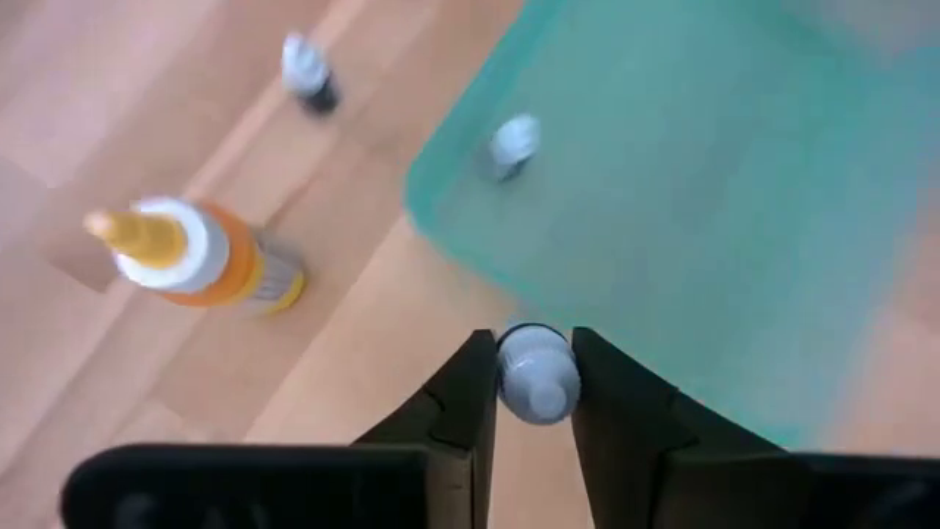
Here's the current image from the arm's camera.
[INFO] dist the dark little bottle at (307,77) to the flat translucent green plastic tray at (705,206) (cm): 21.0
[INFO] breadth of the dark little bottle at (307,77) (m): 0.023
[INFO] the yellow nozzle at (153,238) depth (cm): 12.6
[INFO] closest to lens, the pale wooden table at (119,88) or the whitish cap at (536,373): whitish cap
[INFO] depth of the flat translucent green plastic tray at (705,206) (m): 0.254
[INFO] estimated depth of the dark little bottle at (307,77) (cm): 21.2
